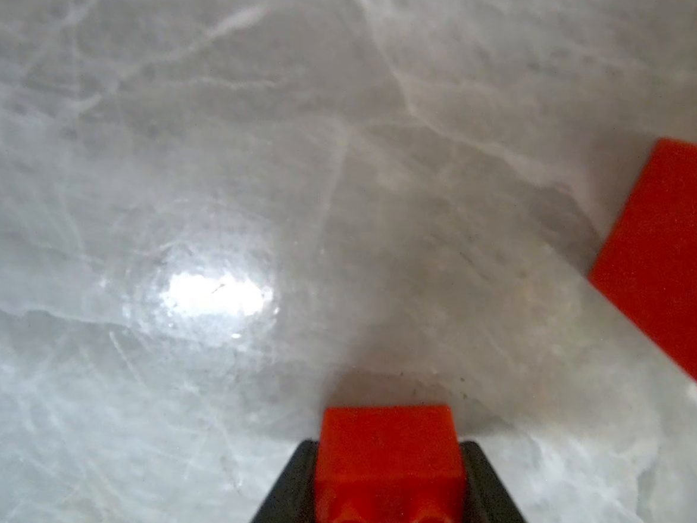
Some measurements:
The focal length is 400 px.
<question>Give me the range from the camera to the small red brick at <387, 473>. (Unit: mm)</question>
<answer>81</answer>
